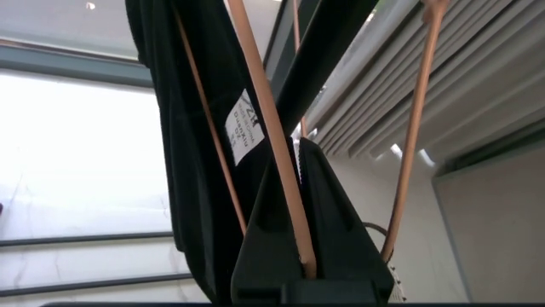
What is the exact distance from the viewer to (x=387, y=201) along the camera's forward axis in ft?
5.025

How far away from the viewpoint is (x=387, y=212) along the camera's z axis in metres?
1.496

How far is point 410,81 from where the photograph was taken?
38.07 inches

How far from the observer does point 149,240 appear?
113.2cm

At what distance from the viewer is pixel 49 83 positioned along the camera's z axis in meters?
1.302

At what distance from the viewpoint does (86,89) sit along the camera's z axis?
132.6 centimetres

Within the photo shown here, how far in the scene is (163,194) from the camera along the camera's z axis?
1.217 metres

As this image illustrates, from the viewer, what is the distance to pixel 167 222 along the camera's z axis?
1.175m
